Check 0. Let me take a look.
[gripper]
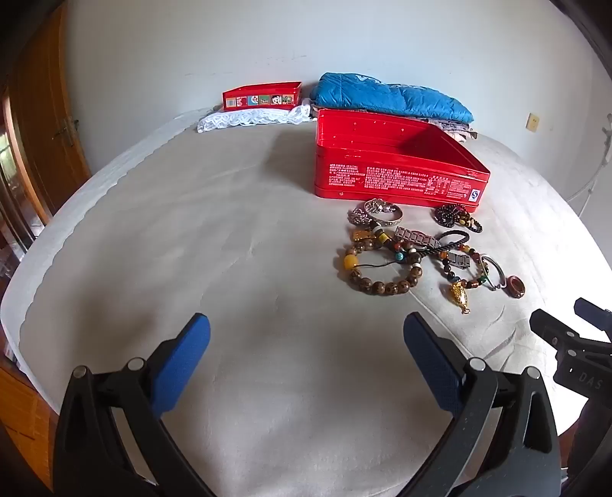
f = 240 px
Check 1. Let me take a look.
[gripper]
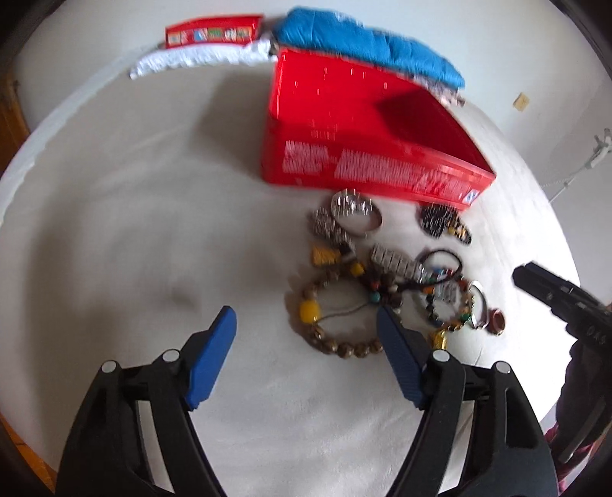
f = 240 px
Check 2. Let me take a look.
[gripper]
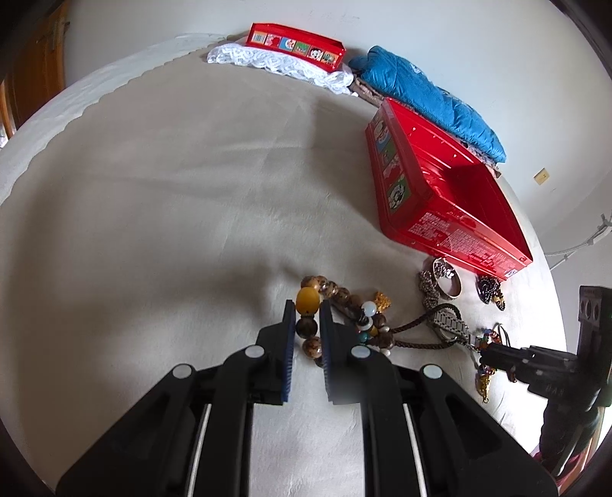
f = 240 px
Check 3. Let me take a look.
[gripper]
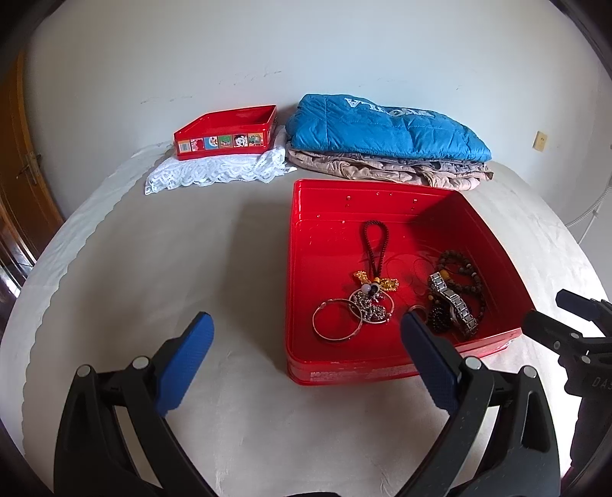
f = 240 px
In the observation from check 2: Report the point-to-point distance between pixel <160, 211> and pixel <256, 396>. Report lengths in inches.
5.7 inches
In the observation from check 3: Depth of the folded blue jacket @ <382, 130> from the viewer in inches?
16.1 inches
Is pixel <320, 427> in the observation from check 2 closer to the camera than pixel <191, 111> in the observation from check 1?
yes
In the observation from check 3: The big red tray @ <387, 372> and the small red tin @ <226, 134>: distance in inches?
20.0 inches
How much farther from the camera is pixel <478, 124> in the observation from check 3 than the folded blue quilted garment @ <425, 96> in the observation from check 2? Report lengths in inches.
7.3 inches
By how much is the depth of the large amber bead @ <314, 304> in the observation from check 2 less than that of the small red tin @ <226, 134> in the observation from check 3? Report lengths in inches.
12.7 inches
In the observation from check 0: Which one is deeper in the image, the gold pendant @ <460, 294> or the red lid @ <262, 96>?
the red lid
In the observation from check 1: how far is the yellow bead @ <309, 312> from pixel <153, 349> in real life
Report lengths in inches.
4.3 inches
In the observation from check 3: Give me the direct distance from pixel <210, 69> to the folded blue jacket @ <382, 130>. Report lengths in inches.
21.6 inches
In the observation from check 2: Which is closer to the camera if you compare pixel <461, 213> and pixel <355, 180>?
pixel <461, 213>
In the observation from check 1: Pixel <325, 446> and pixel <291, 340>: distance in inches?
3.1 inches
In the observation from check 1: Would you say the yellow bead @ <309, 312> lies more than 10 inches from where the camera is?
no
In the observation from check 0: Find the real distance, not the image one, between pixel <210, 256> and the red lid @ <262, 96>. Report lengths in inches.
22.3 inches
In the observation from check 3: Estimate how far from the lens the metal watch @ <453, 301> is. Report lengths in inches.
8.4 inches
